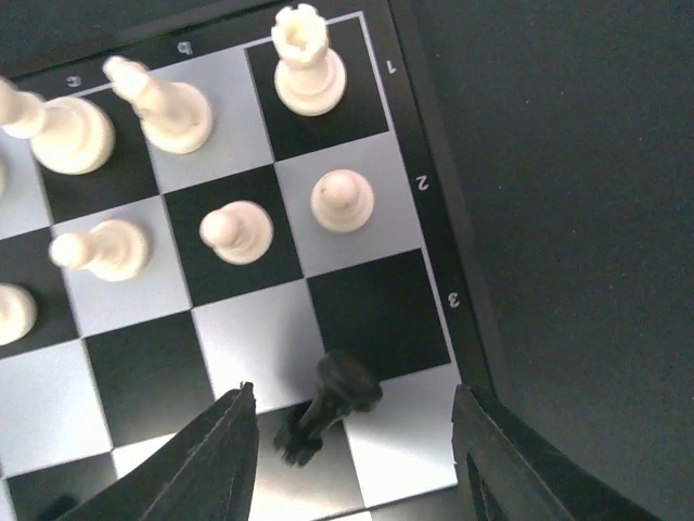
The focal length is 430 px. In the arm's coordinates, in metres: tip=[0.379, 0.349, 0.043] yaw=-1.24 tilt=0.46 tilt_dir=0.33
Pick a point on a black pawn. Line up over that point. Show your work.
Black pawn: at (348, 388)
Going straight down, the gripper lands at: (354, 402)
Gap right in the picture ≈ -0.001 m
Gap up in the picture ≈ 0.003 m
Picture right, in the arm's axes = (cos(yaw), sin(yaw)) = (cos(-1.24), sin(-1.24)) = (0.325, -0.946)
Picture up, in the arm's axes = (-sin(yaw), cos(yaw)) = (0.946, 0.325)
Move = gap right × picture right + gap up × picture up = -0.001 × (0.325, -0.946) + 0.003 × (0.946, 0.325) = (0.003, 0.002) m
Goal = tip + move = (0.379, 0.349) + (0.003, 0.002) = (0.382, 0.351) m
Length of the move = √(0.003² + 0.002²) = 0.004 m
Lined up already (within 0.02 m)? 0.004 < 0.02, so yes
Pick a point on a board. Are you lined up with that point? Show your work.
Board: at (119, 363)
Going straight down, the gripper lands at: (354, 402)
Gap right in the picture ≈ -0.064 m
Gap up in the picture ≈ 0.006 m
Picture right, in the arm's axes = (cos(yaw), sin(yaw)) = (cos(-1.24), sin(-1.24)) = (0.325, -0.946)
Picture up, in the arm's axes = (-sin(yaw), cos(yaw)) = (0.946, 0.325)
Move = gap right × picture right + gap up × picture up = -0.064 × (0.325, -0.946) + 0.006 × (0.946, 0.325) = (-0.015, 0.062) m
Goal = tip + move = (0.379, 0.349) + (-0.015, 0.062) = (0.364, 0.411) m
Length of the move = √((-0.015)² + 0.062²) = 0.064 m
Lined up (within 0.02 m)? 0.064 ≥ 0.02, so no
